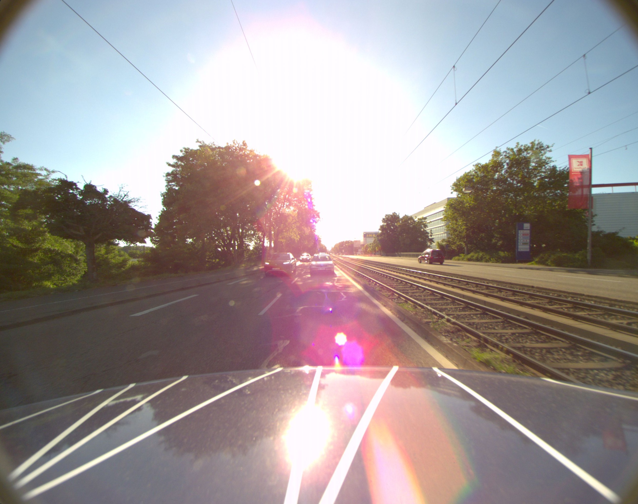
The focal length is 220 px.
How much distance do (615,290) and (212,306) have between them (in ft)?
54.3

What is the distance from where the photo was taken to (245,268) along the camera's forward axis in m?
21.6

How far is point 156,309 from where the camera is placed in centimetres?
704

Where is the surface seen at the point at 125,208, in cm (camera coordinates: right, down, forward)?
(-1070, -253, 1228)

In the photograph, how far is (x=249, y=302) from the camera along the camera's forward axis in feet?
25.4

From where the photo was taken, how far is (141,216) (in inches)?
446

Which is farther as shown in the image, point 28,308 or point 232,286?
point 232,286

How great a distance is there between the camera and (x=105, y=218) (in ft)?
31.2

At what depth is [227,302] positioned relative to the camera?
7.83m

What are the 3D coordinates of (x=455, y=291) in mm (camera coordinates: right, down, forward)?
(5810, 1591, 9632)

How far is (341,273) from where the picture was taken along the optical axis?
17686 mm

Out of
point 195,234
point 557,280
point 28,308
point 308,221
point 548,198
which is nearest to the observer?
point 28,308

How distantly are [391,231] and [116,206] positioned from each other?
252ft

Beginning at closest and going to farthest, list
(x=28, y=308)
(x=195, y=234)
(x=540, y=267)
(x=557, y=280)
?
1. (x=28, y=308)
2. (x=557, y=280)
3. (x=195, y=234)
4. (x=540, y=267)

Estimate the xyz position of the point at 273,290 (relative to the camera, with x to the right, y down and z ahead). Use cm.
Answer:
(-213, 163, 1029)

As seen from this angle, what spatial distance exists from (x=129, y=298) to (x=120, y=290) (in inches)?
79.3

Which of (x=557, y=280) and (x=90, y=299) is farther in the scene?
(x=557, y=280)

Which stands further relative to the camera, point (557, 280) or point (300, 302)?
point (557, 280)

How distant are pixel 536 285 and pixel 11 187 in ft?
132

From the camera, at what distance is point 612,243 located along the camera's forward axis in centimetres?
2303

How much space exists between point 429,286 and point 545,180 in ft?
96.5

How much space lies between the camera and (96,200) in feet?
33.1

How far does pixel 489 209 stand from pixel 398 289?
2379 cm
